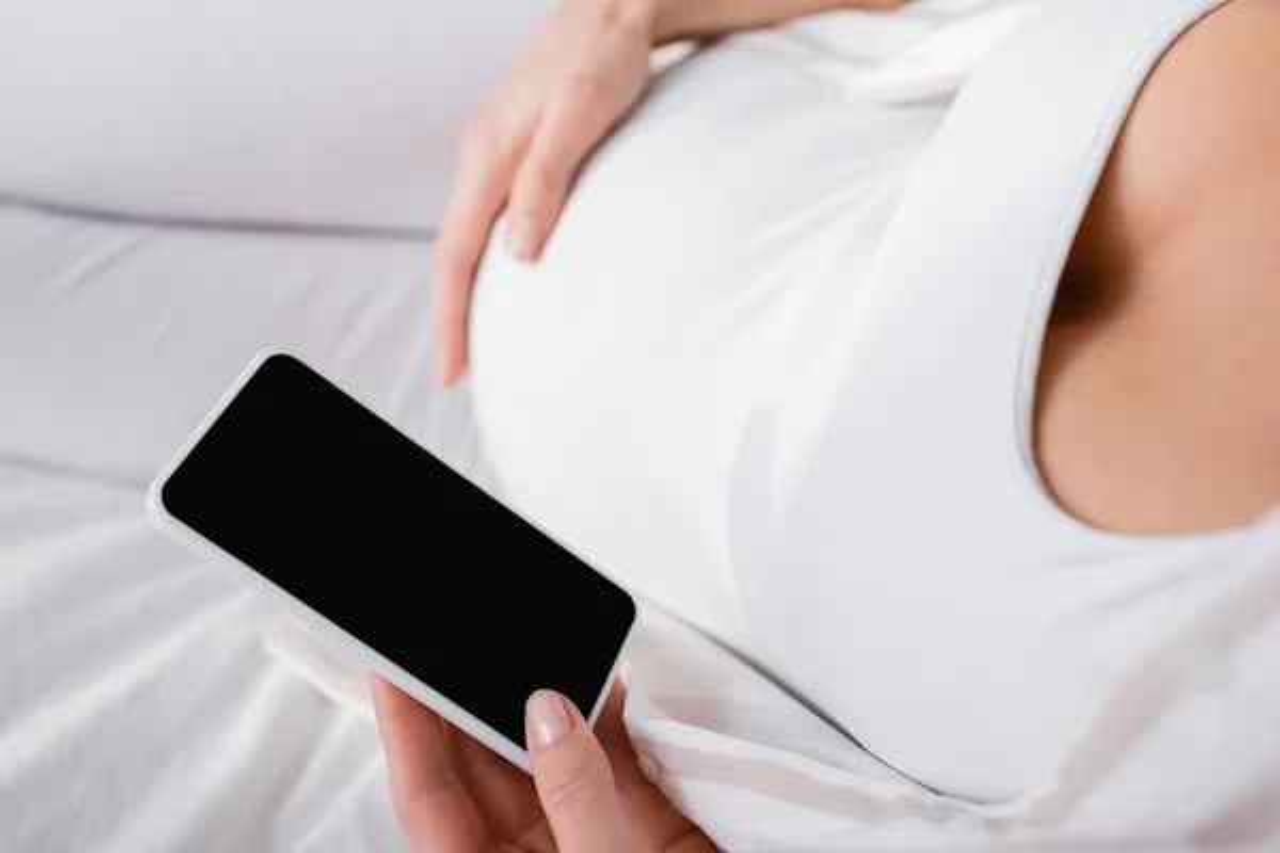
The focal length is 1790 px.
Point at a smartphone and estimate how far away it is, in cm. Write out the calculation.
Pixel: (391, 555)
Endpoints: (195, 431), (604, 691)
Apparent size = sqrt((604 - 195)**2 + (691 - 431)**2) = 485 px
Physical size ~ 14.5 cm
Depth = focal length * physical size / apparent size = 1790 * 14.5 / 485 = 53.5 cm
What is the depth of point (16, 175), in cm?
75.0
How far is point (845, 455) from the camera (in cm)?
52.4
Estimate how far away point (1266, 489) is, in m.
0.47
